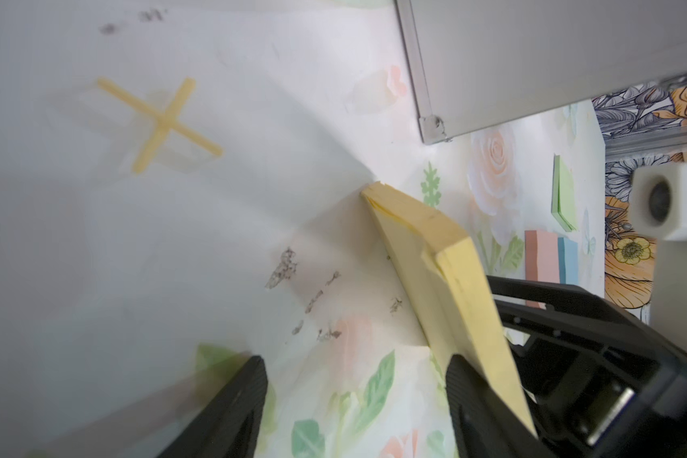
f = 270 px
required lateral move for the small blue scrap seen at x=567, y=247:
Right
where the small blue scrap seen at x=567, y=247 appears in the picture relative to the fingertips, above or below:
Above
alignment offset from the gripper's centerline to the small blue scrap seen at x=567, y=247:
11 in to the right and 4 in down
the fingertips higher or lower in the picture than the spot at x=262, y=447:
Higher
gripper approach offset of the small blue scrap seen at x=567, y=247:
10 in
